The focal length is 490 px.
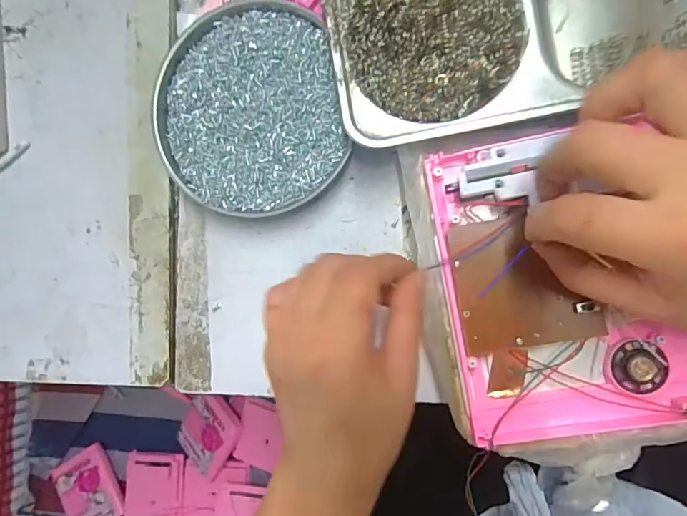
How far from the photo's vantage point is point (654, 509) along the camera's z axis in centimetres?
29.0

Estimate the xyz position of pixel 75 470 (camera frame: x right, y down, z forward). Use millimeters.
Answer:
(-575, 457, 1068)

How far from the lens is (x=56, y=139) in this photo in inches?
14.40

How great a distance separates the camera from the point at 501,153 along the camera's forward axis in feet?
0.843

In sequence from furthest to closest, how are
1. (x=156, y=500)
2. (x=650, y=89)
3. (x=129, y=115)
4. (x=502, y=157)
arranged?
1. (x=156, y=500)
2. (x=129, y=115)
3. (x=502, y=157)
4. (x=650, y=89)

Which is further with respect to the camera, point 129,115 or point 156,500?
point 156,500

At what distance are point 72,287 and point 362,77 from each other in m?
0.249

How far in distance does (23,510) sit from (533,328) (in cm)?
128.5

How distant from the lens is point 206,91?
1.034 ft

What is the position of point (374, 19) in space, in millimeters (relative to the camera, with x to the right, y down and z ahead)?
(17, -133, 273)

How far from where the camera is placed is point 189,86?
1.048 ft

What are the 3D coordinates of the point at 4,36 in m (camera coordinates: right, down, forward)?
(-0.251, -0.164, 0.374)

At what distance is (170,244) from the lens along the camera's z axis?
346 millimetres

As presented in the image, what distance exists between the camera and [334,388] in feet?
0.713

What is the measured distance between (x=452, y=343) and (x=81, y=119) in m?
0.303

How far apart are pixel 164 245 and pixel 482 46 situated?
0.794 feet

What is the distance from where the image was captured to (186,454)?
101.8 cm

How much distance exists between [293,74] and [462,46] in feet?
0.350

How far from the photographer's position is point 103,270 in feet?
1.146

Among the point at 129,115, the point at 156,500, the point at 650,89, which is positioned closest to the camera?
the point at 650,89

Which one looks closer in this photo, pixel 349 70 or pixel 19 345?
pixel 349 70

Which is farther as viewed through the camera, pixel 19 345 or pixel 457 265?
pixel 19 345

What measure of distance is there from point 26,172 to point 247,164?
7.04 inches
